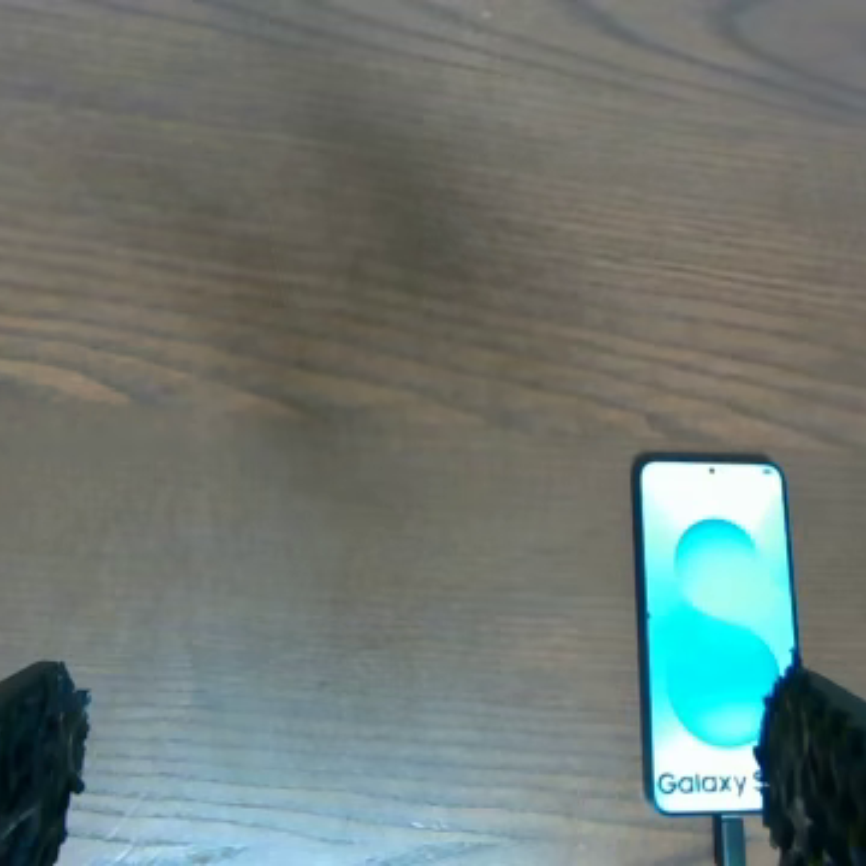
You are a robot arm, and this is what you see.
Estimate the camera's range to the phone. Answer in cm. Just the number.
36.7

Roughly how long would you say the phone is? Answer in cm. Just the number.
16.0

